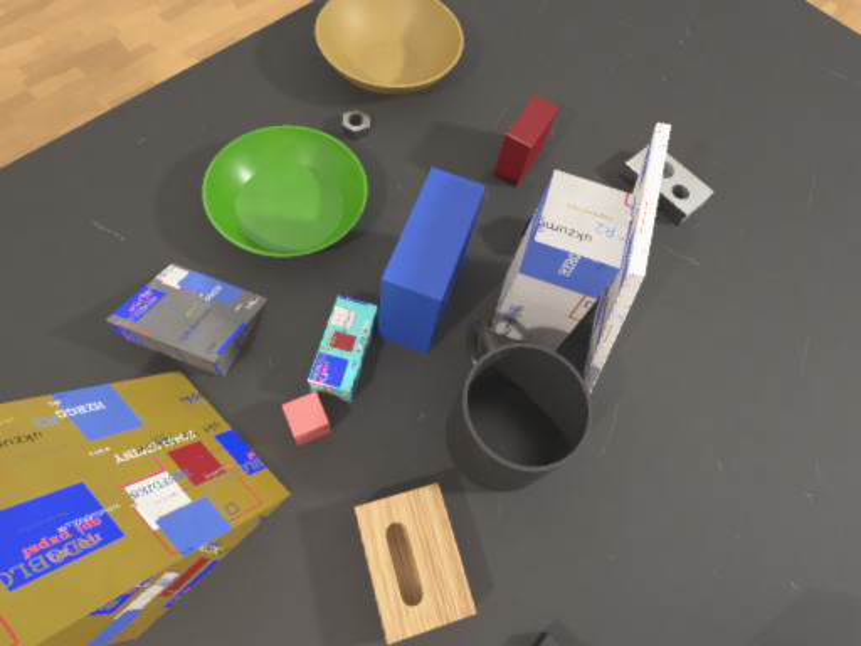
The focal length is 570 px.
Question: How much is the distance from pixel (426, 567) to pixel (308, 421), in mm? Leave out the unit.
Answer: 136

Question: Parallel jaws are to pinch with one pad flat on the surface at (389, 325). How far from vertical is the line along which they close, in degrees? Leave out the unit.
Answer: 90

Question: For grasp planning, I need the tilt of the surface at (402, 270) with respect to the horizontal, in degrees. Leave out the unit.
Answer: 0

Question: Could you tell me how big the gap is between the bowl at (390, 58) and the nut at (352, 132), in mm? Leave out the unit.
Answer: 22

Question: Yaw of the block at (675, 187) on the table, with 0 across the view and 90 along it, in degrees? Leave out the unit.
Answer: 48

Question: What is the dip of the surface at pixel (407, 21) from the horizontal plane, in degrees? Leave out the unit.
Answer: 45

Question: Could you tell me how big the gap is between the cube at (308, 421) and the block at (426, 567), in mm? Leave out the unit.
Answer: 65

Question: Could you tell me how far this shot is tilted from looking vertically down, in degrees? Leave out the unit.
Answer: 26

